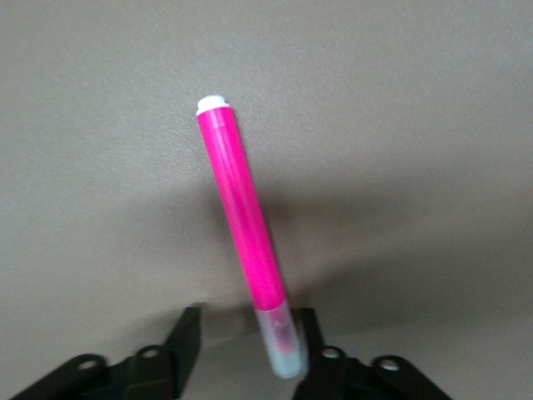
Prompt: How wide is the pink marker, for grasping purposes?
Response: Approximately 0.014 metres.

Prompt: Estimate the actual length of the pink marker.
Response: Approximately 0.128 metres.

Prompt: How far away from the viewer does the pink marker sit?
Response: Approximately 0.126 metres.

